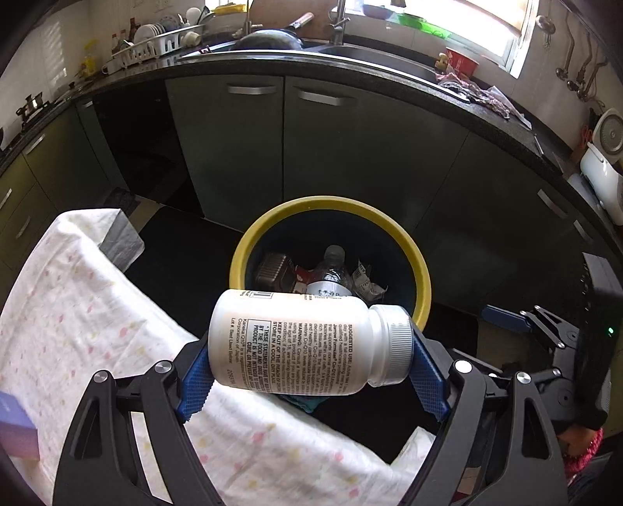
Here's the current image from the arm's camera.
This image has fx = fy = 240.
Query: As seen in the photo, which lies farther from the camera: the yellow-rimmed trash bin at (420, 273) or the white supplement bottle at (307, 344)?
Result: The yellow-rimmed trash bin.
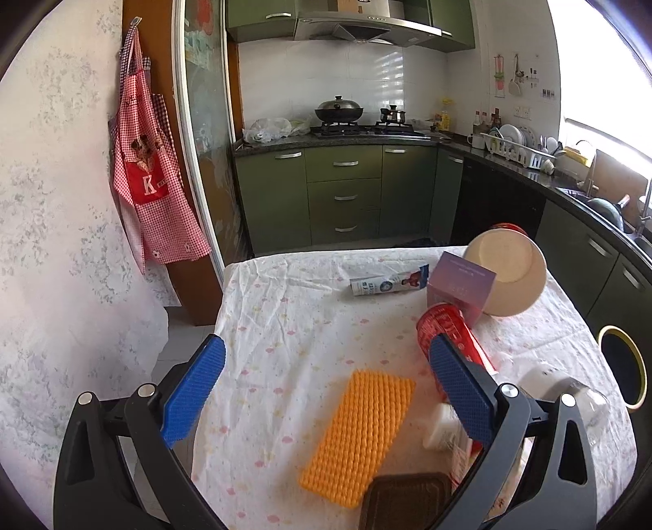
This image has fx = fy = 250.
Query: As seen in the photo, which lies farther from the camera: the white flowered cloth at (294, 326) or the small white bottle at (442, 426)?
Result: The white flowered cloth.
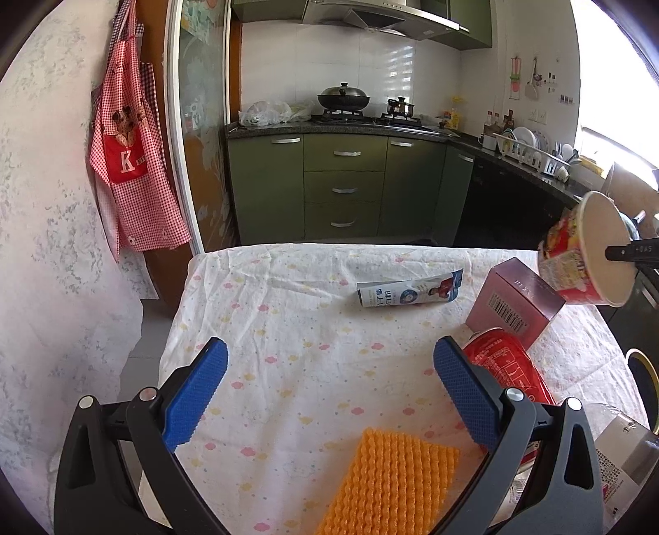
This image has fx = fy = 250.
Query: As seen in the photo, which lies farther from the camera: the stove at (343, 119) or the desk at (297, 329)?
Result: The stove.
